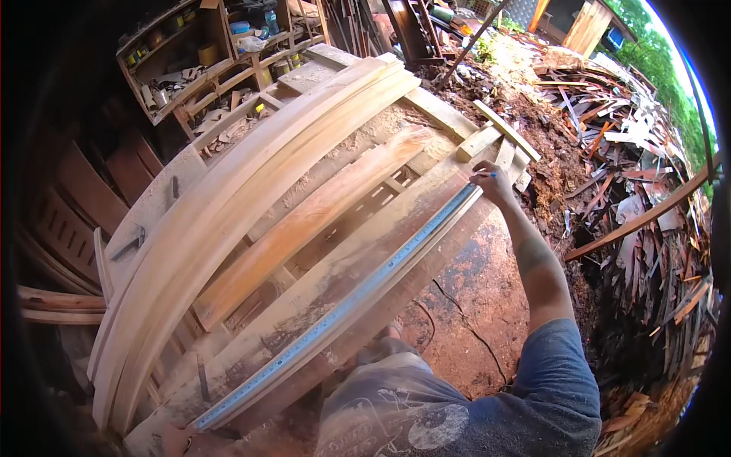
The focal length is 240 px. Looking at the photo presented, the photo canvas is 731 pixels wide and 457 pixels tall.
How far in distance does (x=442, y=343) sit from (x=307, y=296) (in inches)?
42.39

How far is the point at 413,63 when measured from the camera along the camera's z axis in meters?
1.981

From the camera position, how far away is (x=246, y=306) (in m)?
0.816

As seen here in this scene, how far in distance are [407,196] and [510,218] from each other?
11.78 inches

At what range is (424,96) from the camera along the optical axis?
2.727 ft

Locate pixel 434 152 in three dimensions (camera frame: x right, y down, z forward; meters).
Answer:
(0.217, -0.287, 0.758)

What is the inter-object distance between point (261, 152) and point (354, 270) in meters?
0.401

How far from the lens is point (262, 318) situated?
1.614 feet

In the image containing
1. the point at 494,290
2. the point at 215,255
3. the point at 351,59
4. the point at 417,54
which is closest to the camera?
the point at 215,255

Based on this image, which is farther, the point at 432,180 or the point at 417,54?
the point at 417,54

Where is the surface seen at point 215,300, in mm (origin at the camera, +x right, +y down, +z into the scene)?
(-405, 169, 488)

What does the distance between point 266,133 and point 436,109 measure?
0.643 metres

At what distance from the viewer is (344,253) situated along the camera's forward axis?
57.9 cm

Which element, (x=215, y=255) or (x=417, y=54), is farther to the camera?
(x=417, y=54)

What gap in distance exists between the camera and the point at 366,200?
106.6 cm

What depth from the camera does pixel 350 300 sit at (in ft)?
1.436

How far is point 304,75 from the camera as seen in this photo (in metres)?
0.881

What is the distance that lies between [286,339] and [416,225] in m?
0.440

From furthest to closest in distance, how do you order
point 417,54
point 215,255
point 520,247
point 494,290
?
1. point 417,54
2. point 494,290
3. point 215,255
4. point 520,247

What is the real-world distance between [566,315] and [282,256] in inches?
24.55

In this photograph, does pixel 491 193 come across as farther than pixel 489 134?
No

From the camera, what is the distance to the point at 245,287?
520 mm

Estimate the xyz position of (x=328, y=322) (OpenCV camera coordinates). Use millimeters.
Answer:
(-82, 164, 417)
